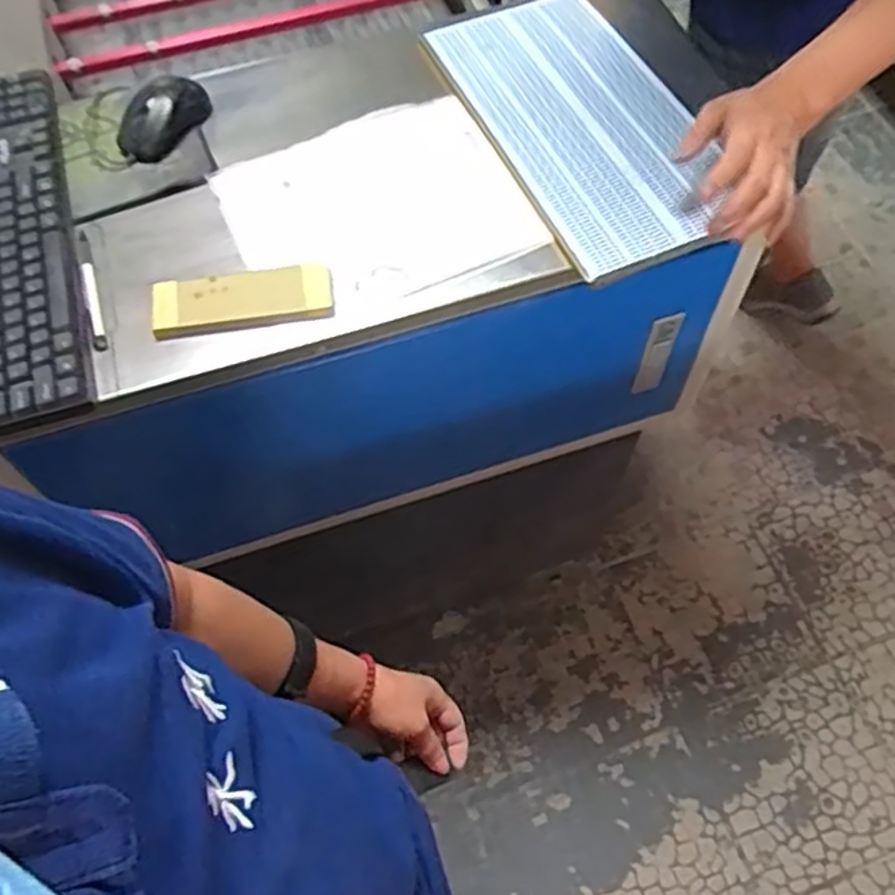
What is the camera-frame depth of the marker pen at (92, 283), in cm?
71.7
